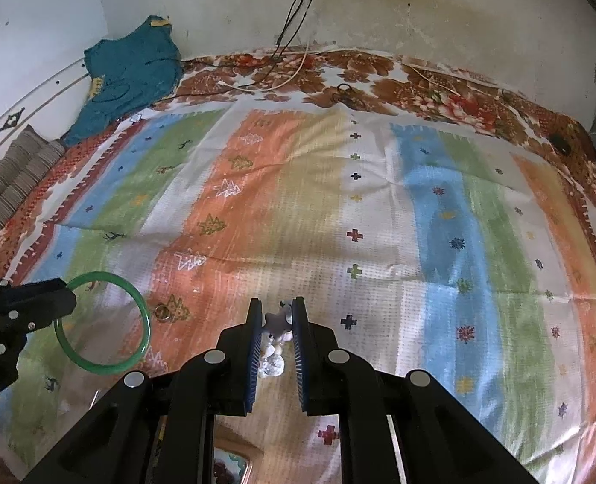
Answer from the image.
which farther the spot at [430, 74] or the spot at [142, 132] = the spot at [430, 74]
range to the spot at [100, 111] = 581 mm
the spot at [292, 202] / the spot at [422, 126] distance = 386 mm
